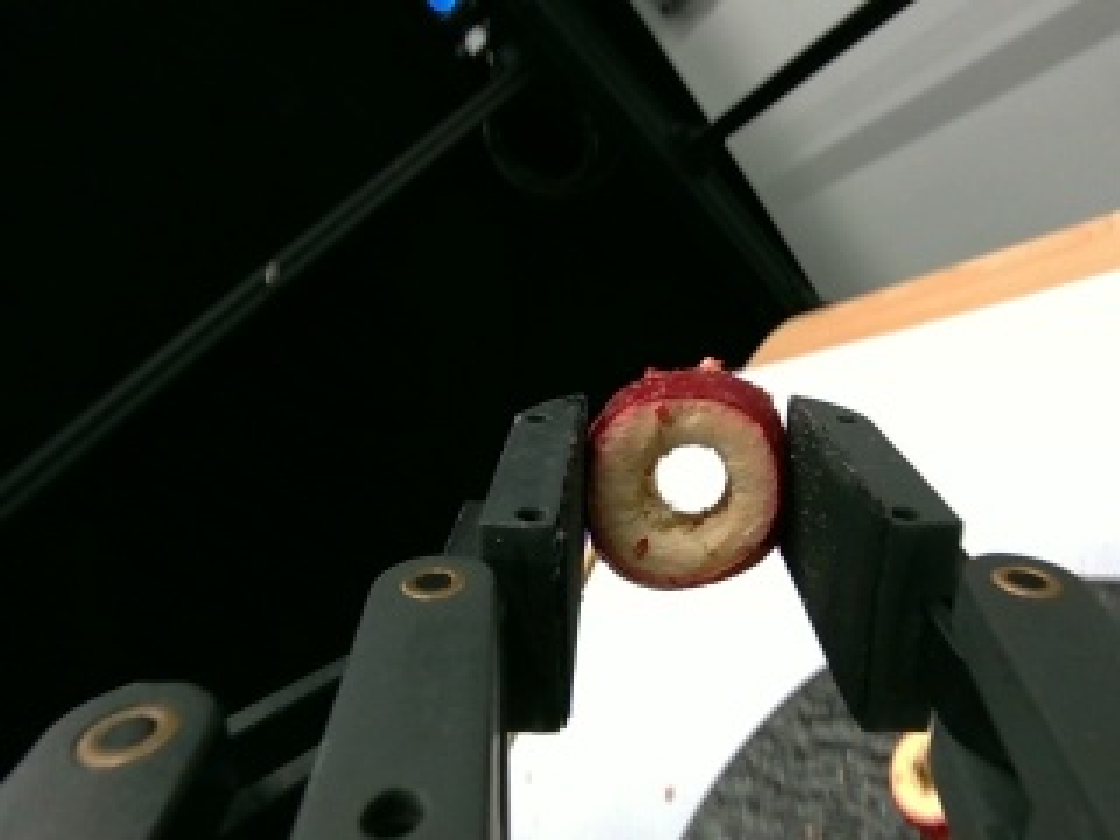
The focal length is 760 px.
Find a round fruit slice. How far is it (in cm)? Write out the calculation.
Location: (684, 411)
Edges: (686, 369), (686, 586)
Span in the image = 586 - 369 = 217 px
Physical span ≈ 3.1 cm
Depth = focal length × physical span / span in the image = 760 × 3.1 / 217 = 10.9 cm
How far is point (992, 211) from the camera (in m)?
1.509
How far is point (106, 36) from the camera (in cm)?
118.6
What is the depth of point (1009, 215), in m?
1.493
